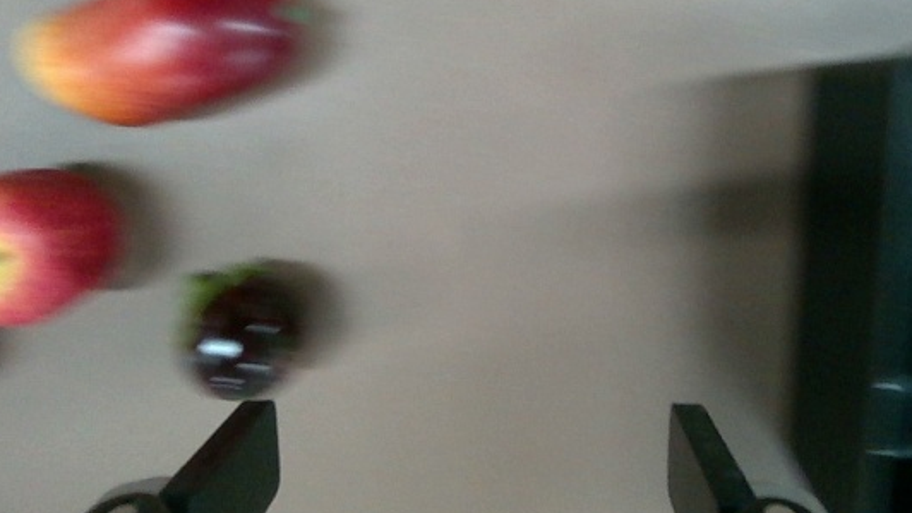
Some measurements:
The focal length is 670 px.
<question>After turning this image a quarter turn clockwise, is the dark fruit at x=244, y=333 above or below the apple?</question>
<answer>below</answer>
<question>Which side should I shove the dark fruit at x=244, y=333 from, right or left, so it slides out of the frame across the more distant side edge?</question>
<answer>left</answer>
